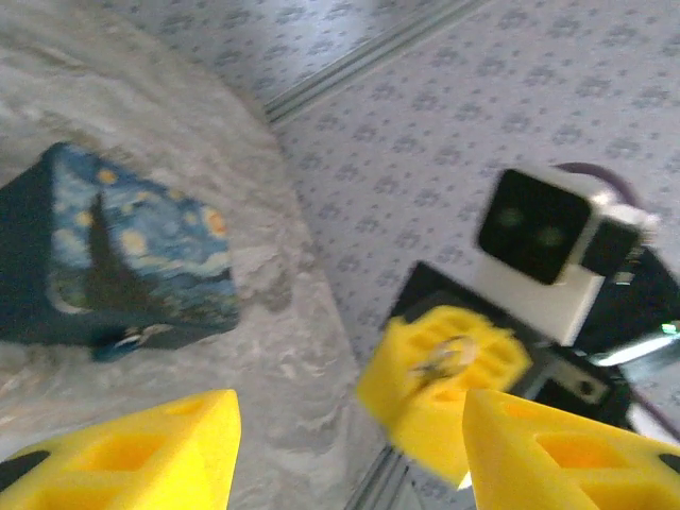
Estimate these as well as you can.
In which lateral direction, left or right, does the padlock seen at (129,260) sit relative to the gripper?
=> Left.
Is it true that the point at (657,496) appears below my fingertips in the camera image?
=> Yes.
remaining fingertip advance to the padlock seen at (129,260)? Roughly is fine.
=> 20cm.
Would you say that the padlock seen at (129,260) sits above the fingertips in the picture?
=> Yes.
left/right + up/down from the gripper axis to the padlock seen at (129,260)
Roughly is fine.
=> 16cm to the left, then 6cm down.
